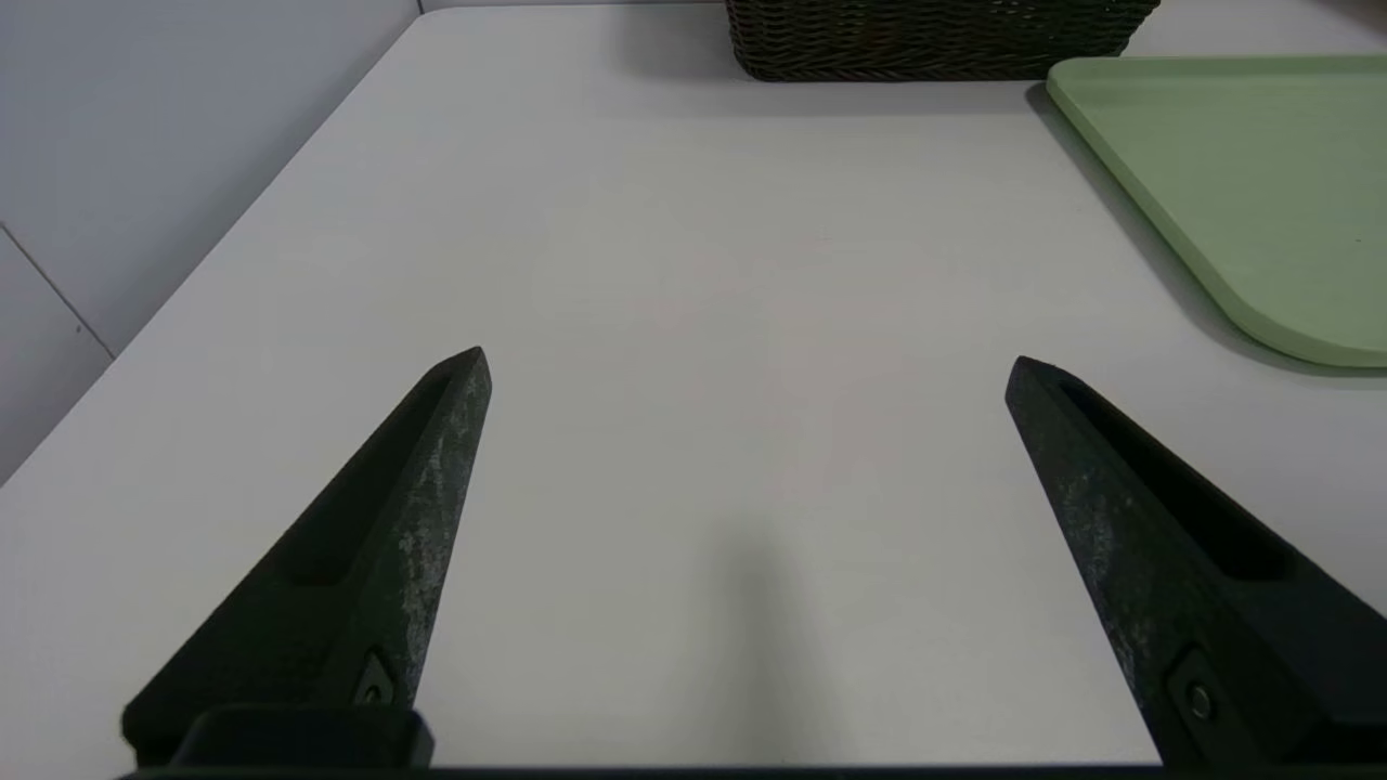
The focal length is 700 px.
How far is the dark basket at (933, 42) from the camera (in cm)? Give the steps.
Physical span ≈ 23.7 cm
Opposite edges: (731, 41), (1128, 41)
Span in pixels = 1128 − 731 = 397 px
Depth = focal length × physical span / span in pixels = 700 × 23.7 / 397 = 41.8 cm
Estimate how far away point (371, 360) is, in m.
0.260
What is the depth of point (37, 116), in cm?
25.6
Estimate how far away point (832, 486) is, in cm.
21.5
